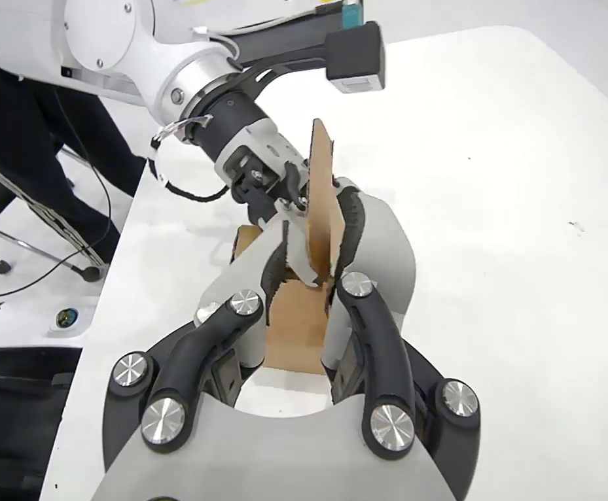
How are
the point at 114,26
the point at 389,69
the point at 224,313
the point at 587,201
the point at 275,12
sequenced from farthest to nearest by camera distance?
1. the point at 275,12
2. the point at 389,69
3. the point at 587,201
4. the point at 114,26
5. the point at 224,313

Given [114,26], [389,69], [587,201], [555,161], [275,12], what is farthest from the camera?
[275,12]

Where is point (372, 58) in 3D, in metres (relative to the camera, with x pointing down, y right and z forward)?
(-0.115, 0.040, 0.177)

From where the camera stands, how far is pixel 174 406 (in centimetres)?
6.4

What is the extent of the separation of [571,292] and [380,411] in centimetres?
26.8

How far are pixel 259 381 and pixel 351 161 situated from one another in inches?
9.55

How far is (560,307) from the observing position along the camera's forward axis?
245 mm

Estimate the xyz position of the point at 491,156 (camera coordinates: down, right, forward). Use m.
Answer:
(-0.098, 0.198, 0.326)

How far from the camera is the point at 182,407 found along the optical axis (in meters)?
0.064

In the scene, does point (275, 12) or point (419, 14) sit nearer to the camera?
point (419, 14)

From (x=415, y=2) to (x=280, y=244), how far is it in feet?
7.670

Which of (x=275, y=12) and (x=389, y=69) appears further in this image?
(x=275, y=12)

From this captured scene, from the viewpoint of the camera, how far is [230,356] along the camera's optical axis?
0.085 metres

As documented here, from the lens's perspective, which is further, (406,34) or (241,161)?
(406,34)

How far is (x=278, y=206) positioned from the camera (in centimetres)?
18.5

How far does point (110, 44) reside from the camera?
0.199 metres

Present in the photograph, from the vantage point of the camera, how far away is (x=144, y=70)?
20.4 centimetres

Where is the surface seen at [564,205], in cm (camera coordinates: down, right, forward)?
(-4.0, 23.8, 28.5)

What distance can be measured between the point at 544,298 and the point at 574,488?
0.122m

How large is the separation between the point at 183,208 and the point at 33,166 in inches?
24.67

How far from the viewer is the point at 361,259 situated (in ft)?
0.331

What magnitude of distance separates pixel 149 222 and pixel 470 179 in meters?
0.356

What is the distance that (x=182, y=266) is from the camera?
1.064ft
